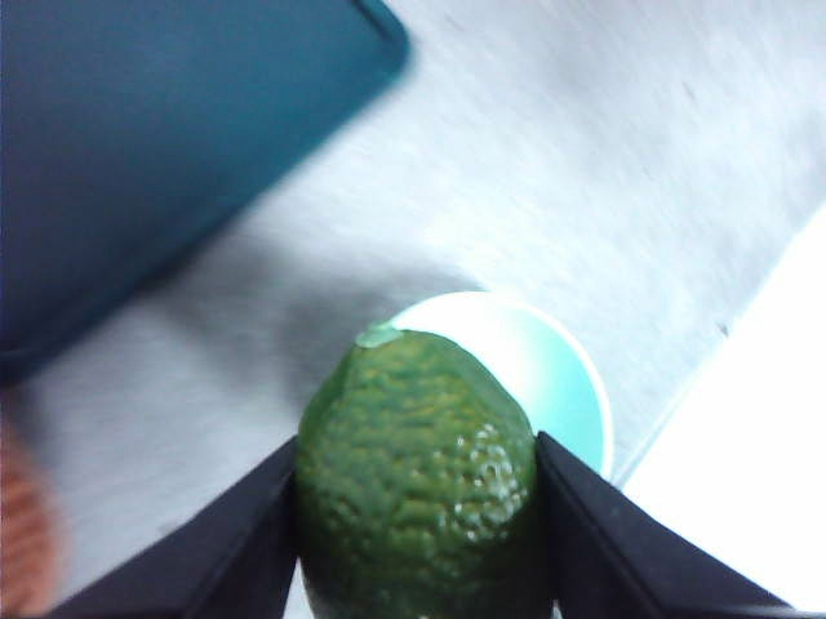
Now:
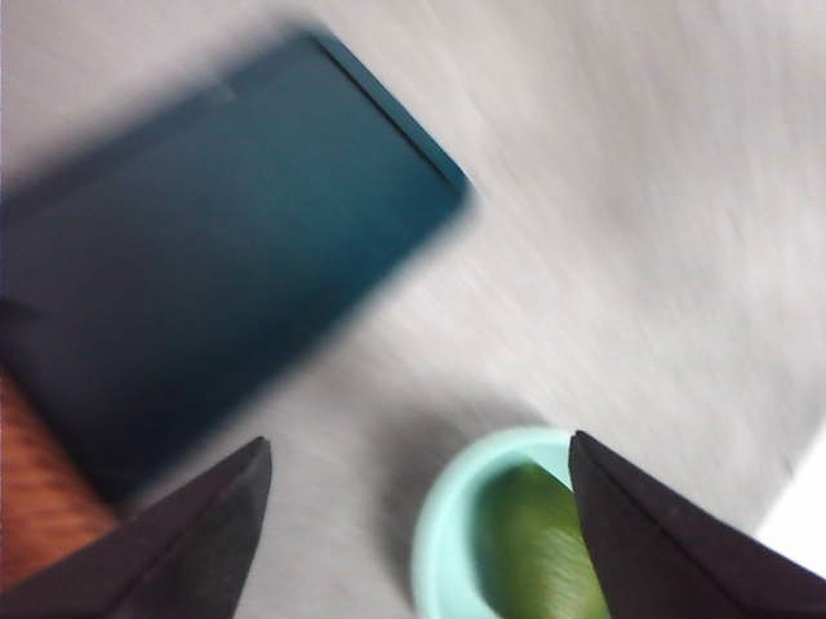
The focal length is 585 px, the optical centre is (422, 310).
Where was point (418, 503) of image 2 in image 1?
hidden
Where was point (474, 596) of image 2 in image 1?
hidden
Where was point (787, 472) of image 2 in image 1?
[724, 334]
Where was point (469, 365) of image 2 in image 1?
[403, 232]
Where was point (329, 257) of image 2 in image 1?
[243, 111]
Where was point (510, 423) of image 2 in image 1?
[444, 290]
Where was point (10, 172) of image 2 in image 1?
out of view
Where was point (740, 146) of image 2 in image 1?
[696, 0]
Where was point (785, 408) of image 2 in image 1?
[726, 274]
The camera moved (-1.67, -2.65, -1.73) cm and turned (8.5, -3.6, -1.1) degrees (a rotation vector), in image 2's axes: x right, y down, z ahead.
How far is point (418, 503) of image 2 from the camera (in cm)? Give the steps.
Same point in image 1: hidden, so can't triangulate
Depth by eye: about 30.0 cm
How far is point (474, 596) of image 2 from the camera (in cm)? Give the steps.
Same point in image 1: hidden, so can't triangulate
Depth by eye: about 29.1 cm
